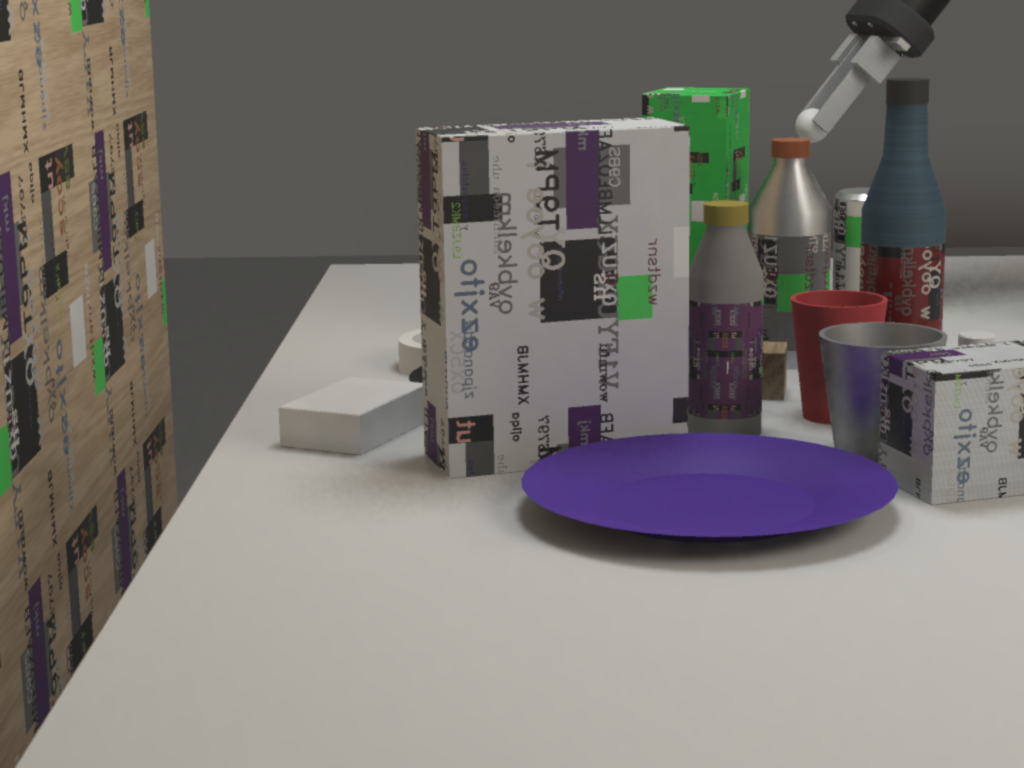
**Question:** Find the depth of the point at x=691, y=242.
Options: 1.54 metres | 0.91 metres
**Answer:** 1.54 metres

**Question:** If you measured from the camera, would the ball at x=809, y=126 or the box at x=351, y=415 be closer?
Options: the ball | the box
**Answer:** the box

**Question:** How much distance separates the camera from the bottle at x=725, y=326?
Options: 0.75 metres | 2.16 metres | 1.27 metres | 3.67 metres
**Answer:** 1.27 metres

**Question:** What's the distance to the point at x=774, y=199 from the camera position?
Options: 1.48 metres | 0.93 metres
**Answer:** 1.48 metres

**Question:** Give me the range from the camera to the point at x=690, y=429.
Options: 1.31 metres | 1.87 metres | 0.64 metres | 0.92 metres
**Answer:** 1.31 metres

